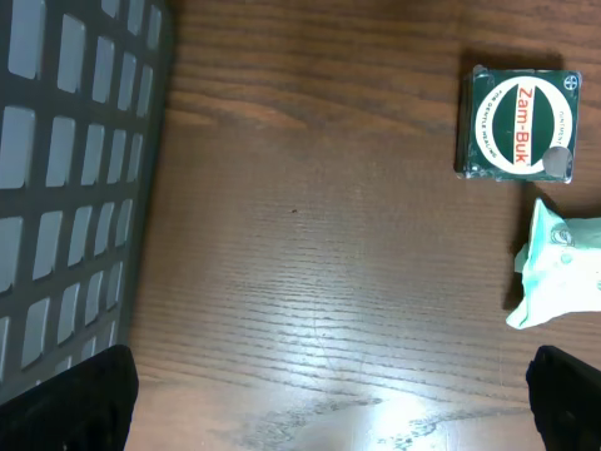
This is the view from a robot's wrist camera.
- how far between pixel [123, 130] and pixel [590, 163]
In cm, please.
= 27.8
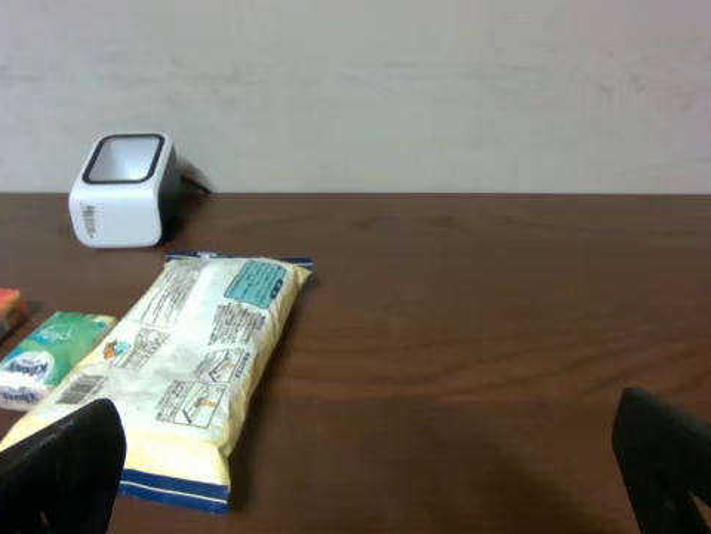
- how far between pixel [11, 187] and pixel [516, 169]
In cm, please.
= 64.4
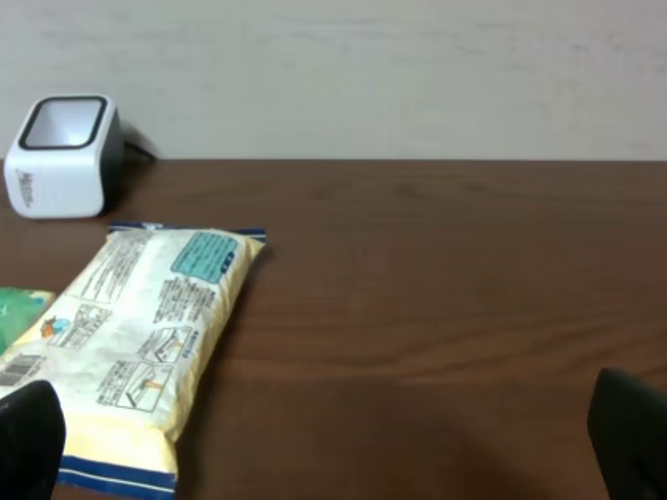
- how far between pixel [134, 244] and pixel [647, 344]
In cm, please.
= 35.9
